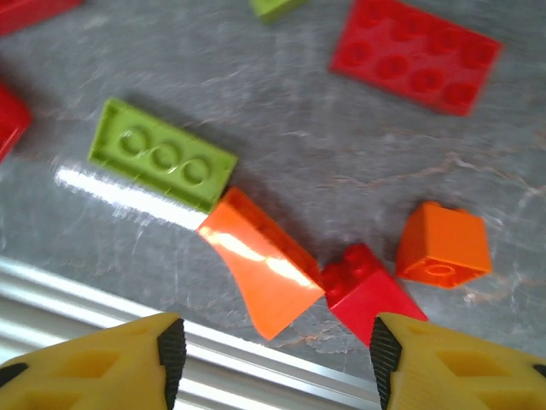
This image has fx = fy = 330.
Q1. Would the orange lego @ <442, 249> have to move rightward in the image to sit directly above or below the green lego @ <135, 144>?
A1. no

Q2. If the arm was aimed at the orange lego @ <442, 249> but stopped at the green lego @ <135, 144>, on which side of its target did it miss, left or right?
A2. left

